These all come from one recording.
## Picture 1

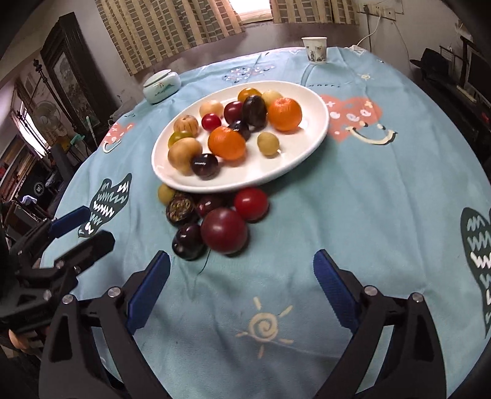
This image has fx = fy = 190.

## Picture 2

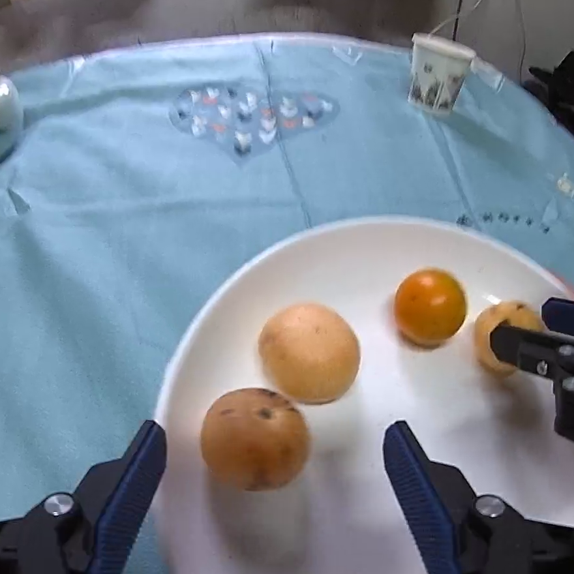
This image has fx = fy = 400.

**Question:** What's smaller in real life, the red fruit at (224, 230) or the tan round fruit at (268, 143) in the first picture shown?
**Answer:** the tan round fruit

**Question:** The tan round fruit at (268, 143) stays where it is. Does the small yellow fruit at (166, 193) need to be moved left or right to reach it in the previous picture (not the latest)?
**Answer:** right

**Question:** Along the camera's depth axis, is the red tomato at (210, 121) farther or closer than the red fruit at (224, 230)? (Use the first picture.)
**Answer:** farther

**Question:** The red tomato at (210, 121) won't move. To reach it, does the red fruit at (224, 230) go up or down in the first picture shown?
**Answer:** up

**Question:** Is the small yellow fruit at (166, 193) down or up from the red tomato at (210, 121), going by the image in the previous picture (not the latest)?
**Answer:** down

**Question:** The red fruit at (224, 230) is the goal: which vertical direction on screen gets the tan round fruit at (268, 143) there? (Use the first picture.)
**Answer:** down

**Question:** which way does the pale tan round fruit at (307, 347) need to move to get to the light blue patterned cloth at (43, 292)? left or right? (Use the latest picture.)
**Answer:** left

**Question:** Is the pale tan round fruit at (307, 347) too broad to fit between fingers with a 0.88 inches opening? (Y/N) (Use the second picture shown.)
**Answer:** Y

